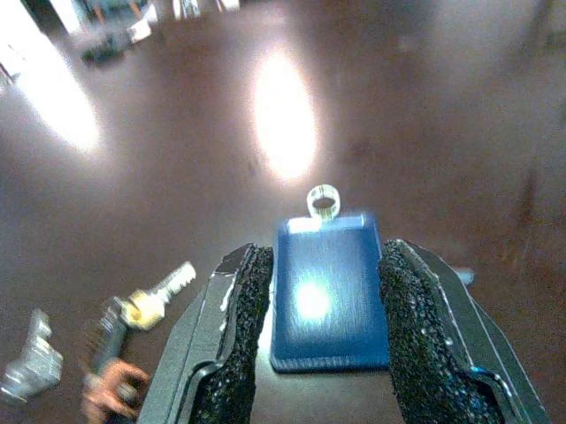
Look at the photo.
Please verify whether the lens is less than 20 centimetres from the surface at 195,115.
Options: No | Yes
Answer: No
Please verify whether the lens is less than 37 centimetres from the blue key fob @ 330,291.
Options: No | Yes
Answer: Yes
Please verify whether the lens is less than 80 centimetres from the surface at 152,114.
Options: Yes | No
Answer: Yes
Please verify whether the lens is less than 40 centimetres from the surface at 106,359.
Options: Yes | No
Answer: Yes
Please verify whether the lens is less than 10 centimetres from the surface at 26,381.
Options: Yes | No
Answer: No
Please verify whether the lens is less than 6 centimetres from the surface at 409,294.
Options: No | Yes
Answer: No
